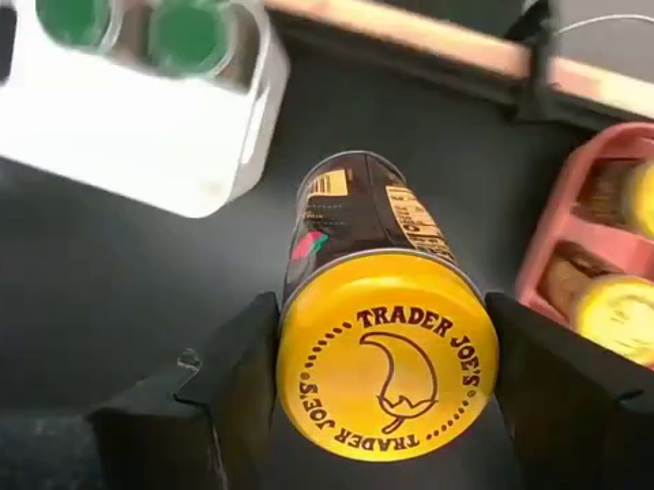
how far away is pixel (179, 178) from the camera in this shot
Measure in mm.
353

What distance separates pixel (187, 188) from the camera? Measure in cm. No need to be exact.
33

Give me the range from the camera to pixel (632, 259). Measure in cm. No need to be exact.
32

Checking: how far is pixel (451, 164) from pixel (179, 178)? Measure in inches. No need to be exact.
8

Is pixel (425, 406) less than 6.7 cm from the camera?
no

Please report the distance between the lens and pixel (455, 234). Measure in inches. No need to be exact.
14

